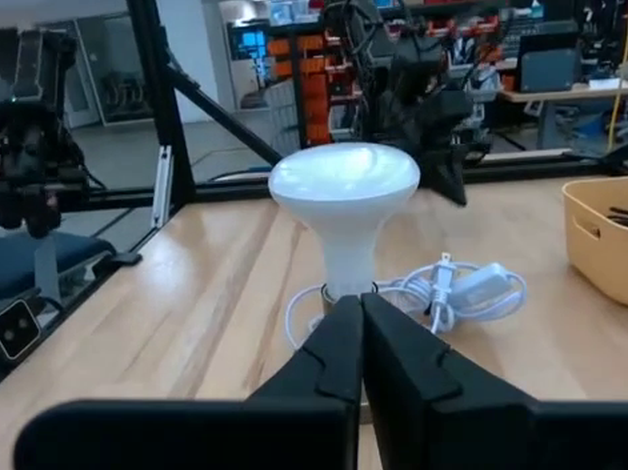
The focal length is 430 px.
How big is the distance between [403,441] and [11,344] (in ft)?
1.102

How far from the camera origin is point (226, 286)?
35.6 centimetres

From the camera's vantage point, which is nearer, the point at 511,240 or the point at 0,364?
the point at 0,364

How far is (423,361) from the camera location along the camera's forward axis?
0.069 meters

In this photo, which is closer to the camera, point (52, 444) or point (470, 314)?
point (52, 444)

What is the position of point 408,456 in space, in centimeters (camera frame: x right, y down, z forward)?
(1.5, 3.4, 6.6)

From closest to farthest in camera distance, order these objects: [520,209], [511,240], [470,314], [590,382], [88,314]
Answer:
1. [590,382]
2. [470,314]
3. [88,314]
4. [511,240]
5. [520,209]

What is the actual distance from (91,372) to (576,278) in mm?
360

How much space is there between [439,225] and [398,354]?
0.374 meters

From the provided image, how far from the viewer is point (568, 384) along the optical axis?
241mm

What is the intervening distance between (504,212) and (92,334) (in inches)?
15.45

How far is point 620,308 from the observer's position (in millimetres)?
299

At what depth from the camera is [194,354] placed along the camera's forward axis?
288 millimetres

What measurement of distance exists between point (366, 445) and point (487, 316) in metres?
0.122

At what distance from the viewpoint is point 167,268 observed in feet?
1.275

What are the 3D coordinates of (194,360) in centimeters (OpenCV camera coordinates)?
(-8.0, 8.3, 28.4)

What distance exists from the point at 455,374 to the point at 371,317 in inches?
1.04

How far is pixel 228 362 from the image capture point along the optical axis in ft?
0.918

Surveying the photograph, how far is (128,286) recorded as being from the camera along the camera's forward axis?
0.367m

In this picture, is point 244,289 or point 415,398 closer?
point 415,398

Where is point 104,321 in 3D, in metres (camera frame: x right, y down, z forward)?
(-0.160, 0.066, 0.327)

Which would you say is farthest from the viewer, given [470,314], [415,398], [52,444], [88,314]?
[88,314]

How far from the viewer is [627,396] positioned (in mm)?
226
